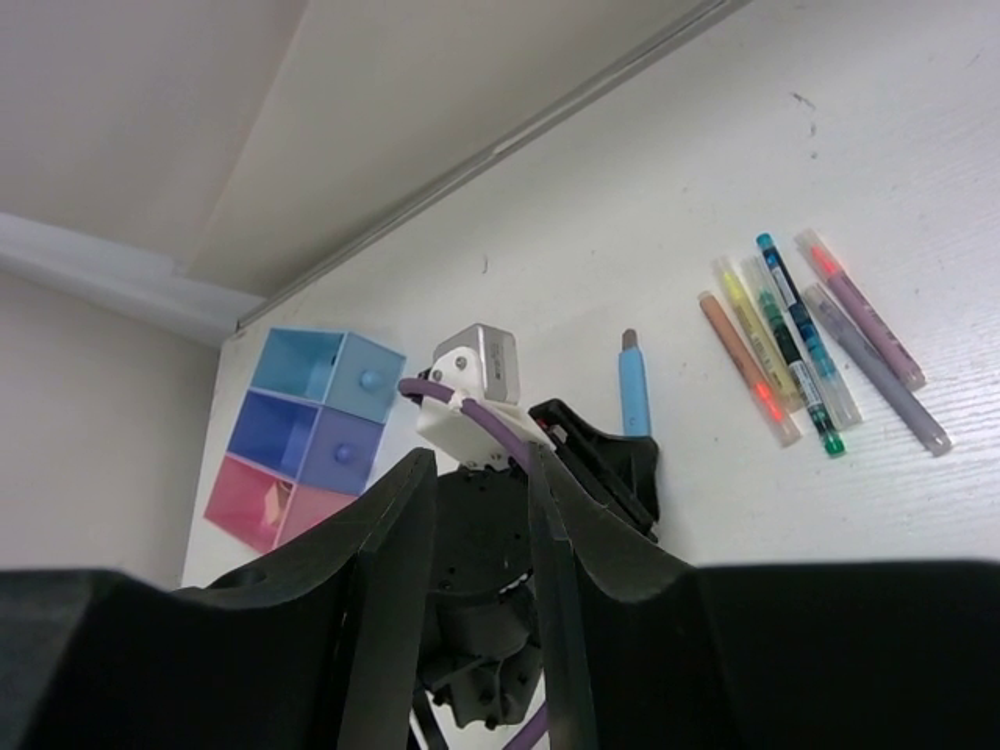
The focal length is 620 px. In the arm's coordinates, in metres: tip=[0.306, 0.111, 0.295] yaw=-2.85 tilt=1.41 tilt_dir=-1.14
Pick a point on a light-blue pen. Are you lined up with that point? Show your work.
Light-blue pen: pixel (630, 360)
Where the gripper would land if it went straight down: (817, 592)
Gap right in the image ≈ -0.087 m
Gap up in the image ≈ 0.170 m
Image right, in the arm's axes = (cos(yaw), sin(yaw)) = (cos(-2.85), sin(-2.85)) = (-0.958, -0.287)
Image up, in the arm's axes = (-sin(yaw), cos(yaw)) = (0.287, -0.958)
Move = gap right × image right + gap up × image up = -0.087 × (-0.958, -0.287) + 0.170 × (0.287, -0.958) = (0.132, -0.138) m
Goal = tip + move = (0.306, 0.111) + (0.132, -0.138) = (0.438, -0.027) m
Length of the move = √(0.132² + (-0.138)²) = 0.191 m
Lined up (within 0.02 m)? 0.191 ≥ 0.02, so no
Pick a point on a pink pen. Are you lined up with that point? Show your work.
Pink pen: pixel (817, 253)
Where the gripper would land if it went straight down: (817, 592)
Gap right in the image ≈ 0.050 m
Gap up in the image ≈ 0.195 m
Image right, in the arm's axes = (cos(yaw), sin(yaw)) = (cos(-2.85), sin(-2.85)) = (-0.958, -0.287)
Image up, in the arm's axes = (-sin(yaw), cos(yaw)) = (0.287, -0.958)
Move = gap right × image right + gap up × image up = 0.050 × (-0.958, -0.287) + 0.195 × (0.287, -0.958) = (0.008, -0.201) m
Goal = tip + move = (0.306, 0.111) + (0.008, -0.201) = (0.314, -0.090) m
Length of the move = √(0.008² + (-0.201)²) = 0.201 m
Lined up (within 0.02 m)? 0.201 ≥ 0.02, so no
